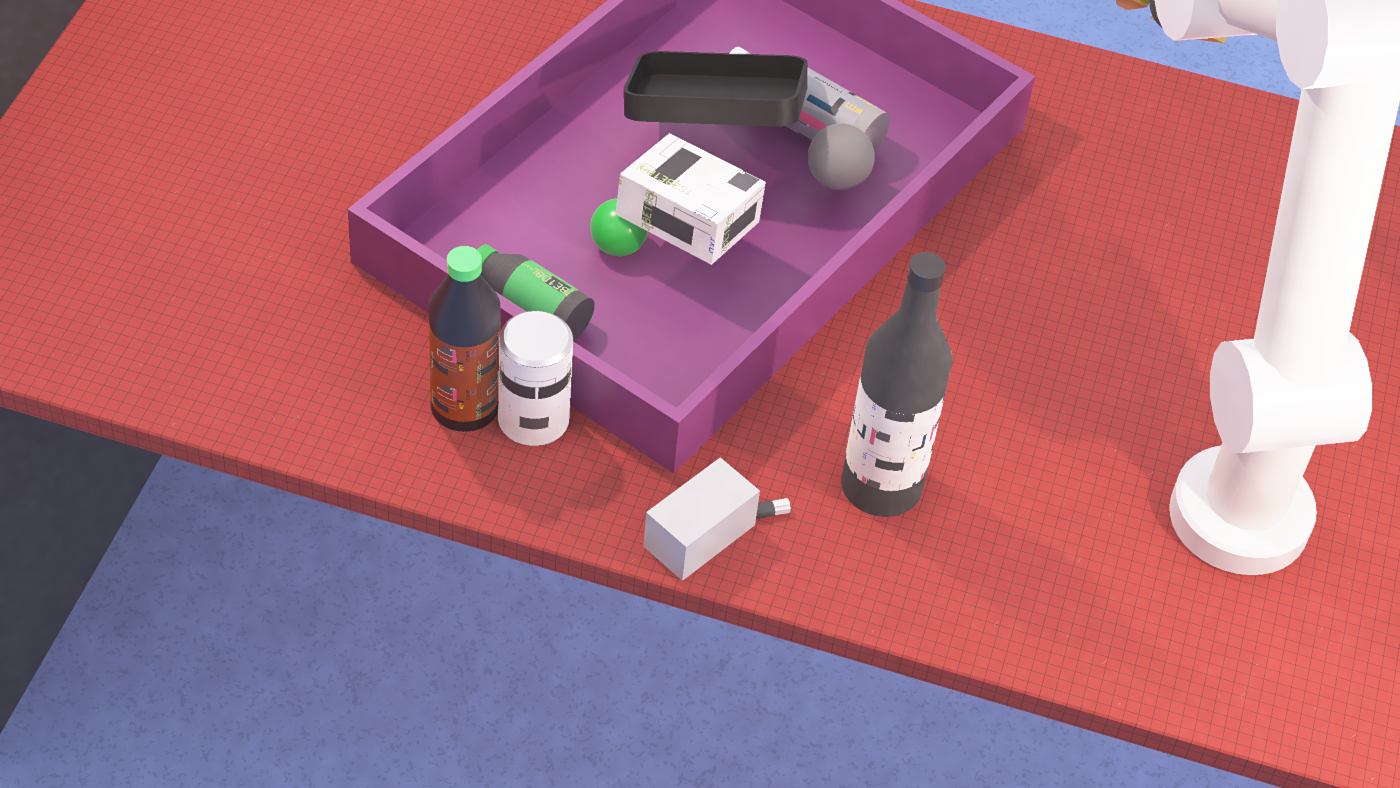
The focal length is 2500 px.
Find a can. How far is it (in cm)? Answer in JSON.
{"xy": [534, 378], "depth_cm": 222.8}
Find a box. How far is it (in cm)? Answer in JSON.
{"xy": [690, 198], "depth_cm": 236.7}
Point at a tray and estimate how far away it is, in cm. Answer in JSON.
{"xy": [716, 88], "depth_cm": 252.2}
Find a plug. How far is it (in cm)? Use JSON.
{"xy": [773, 508], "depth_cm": 226.9}
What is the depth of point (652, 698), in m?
3.084
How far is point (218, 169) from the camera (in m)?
2.503
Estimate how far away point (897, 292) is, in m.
2.462
